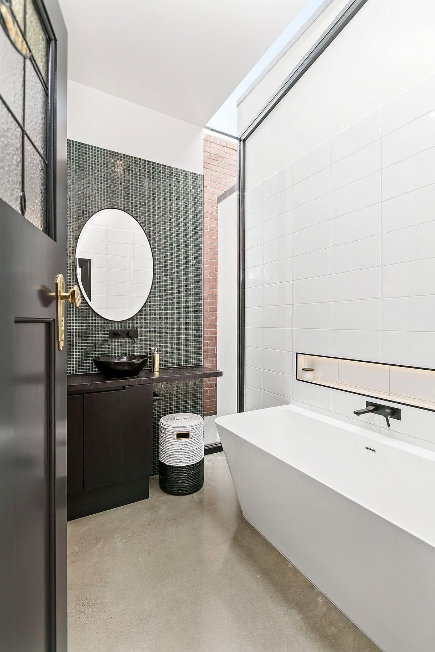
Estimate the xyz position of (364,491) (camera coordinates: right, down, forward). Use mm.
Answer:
(855, 961, 2025)

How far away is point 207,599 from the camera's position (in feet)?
5.63

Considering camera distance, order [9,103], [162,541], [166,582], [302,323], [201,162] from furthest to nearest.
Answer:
1. [201,162]
2. [302,323]
3. [162,541]
4. [166,582]
5. [9,103]

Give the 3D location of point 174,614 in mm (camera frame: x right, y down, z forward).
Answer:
(-201, 1358, 1641)

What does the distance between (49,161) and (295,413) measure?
2.30m

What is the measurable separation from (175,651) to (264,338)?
2270mm

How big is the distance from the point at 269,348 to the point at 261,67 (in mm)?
2526

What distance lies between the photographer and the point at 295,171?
281cm

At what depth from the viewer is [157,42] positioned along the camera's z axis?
2465 millimetres

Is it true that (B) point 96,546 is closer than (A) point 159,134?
Yes

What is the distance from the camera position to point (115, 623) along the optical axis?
5.24 feet

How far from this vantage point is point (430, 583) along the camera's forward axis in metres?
1.16

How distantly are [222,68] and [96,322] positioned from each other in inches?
88.6

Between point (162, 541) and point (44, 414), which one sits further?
point (162, 541)

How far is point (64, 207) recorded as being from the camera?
97 centimetres

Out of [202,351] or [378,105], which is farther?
[202,351]

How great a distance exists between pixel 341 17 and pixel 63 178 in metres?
2.52

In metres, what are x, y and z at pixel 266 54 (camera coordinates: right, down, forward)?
(0.43, -2.33, 2.99)

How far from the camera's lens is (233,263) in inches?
144

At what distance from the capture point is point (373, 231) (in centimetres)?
218

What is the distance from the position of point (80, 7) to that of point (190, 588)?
347 centimetres

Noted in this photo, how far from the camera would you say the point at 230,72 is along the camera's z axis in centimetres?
274

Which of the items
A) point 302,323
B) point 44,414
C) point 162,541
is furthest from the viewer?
point 302,323
